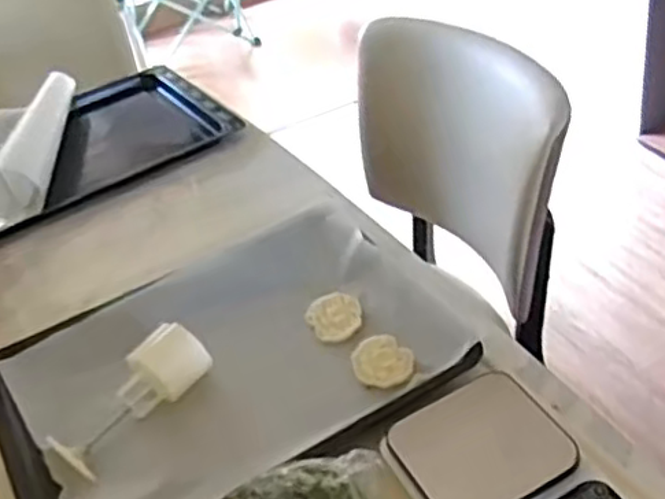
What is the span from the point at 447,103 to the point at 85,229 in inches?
20.01

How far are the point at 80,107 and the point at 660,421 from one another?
3.875 ft

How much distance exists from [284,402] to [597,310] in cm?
122.4

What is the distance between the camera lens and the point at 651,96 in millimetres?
2238

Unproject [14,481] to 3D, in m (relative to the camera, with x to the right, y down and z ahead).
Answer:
(-0.259, 0.192, 0.693)

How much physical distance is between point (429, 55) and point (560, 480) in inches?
27.42

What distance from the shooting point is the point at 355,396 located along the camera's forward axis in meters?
0.72

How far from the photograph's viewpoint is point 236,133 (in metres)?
1.14

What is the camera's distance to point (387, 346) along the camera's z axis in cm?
75.0

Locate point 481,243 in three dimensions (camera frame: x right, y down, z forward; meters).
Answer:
(0.222, -0.009, 1.159)

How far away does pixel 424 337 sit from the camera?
741 millimetres

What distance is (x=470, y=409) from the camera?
2.083 feet

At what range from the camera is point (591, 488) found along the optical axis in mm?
581

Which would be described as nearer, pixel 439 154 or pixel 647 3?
pixel 439 154

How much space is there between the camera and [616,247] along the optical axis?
6.213 feet

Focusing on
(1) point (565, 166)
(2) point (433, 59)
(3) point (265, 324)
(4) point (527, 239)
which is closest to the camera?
(3) point (265, 324)

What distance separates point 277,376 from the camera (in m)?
0.76

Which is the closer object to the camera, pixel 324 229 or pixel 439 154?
pixel 324 229

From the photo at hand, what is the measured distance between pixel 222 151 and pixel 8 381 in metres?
0.43

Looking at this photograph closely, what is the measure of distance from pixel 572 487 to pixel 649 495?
2.33 inches

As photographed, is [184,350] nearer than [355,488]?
No

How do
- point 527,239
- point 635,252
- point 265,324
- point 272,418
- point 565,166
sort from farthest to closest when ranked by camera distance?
1. point 565,166
2. point 635,252
3. point 527,239
4. point 265,324
5. point 272,418

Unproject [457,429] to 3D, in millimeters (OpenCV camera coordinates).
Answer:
(100, 144, 624)
